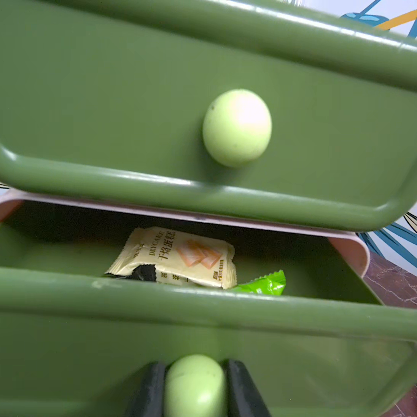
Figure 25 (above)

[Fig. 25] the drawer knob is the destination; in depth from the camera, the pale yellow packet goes closer
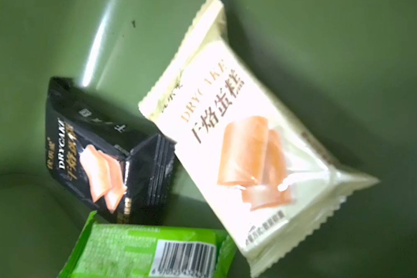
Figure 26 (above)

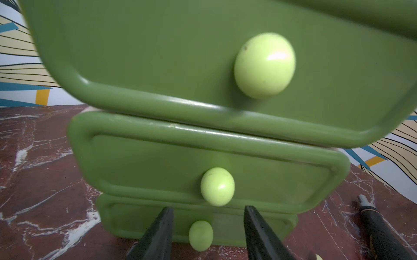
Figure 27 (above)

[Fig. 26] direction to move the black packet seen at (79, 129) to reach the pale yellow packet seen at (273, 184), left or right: right
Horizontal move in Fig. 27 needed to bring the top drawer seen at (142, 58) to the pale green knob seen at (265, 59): right.
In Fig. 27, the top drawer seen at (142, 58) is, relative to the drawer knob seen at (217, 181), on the left.
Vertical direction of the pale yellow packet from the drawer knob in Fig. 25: down
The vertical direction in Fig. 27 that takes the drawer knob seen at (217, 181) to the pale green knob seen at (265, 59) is up.
